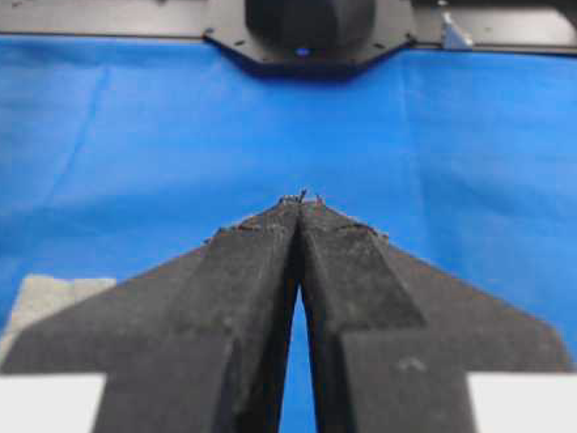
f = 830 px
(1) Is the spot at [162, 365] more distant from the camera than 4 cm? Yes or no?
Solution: yes
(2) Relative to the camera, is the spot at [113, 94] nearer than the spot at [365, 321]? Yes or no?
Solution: no
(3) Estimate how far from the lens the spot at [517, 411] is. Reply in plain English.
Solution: The depth of the spot at [517, 411] is 7.7 cm.
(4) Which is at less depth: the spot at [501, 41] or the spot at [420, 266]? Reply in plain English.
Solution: Between the spot at [501, 41] and the spot at [420, 266], the lens is nearest to the spot at [420, 266].
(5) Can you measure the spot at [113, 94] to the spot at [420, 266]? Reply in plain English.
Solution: In the real scene, the spot at [113, 94] and the spot at [420, 266] are separated by 61.4 cm, point to point.
